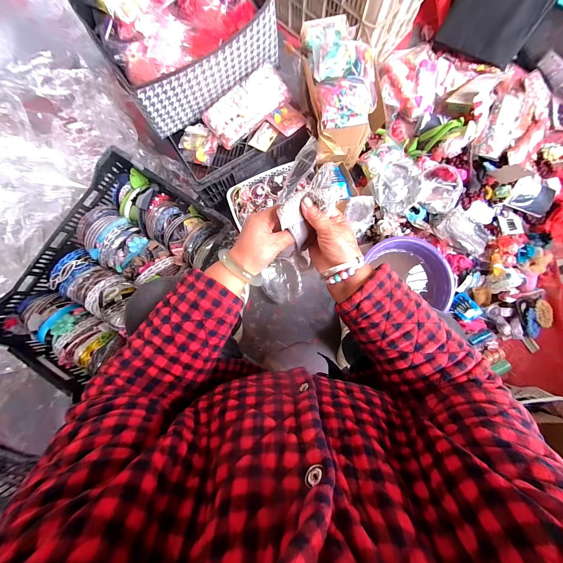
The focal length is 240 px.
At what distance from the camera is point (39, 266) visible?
0.666 metres

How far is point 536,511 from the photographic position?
139 millimetres

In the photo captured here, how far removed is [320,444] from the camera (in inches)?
7.60

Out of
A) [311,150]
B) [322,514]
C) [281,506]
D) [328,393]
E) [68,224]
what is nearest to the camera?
[322,514]

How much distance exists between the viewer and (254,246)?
0.307 metres

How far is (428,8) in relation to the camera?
0.887 metres

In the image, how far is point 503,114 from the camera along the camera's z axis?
2.625 feet

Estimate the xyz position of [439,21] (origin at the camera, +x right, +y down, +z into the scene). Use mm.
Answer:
(591, -972, 887)

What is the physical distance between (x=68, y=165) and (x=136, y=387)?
89.6 centimetres

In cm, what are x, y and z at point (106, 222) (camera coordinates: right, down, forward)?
(-49.3, -16.6, 66.6)

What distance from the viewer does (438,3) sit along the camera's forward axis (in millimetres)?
862

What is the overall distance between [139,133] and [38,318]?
0.703 meters

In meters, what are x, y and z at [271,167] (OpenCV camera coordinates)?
(-0.034, -0.378, 0.784)

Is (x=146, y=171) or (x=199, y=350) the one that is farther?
(x=146, y=171)

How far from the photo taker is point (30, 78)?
2.723 feet

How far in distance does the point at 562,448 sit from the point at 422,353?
787 mm

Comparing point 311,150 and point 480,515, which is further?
point 311,150

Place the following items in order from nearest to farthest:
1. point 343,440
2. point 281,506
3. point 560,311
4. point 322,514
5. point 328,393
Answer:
point 322,514 < point 281,506 < point 343,440 < point 328,393 < point 560,311

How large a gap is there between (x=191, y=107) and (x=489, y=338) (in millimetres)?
1144

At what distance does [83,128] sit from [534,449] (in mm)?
1322

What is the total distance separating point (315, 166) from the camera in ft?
2.386

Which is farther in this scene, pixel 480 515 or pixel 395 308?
pixel 395 308

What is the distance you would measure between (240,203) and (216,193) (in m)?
0.084
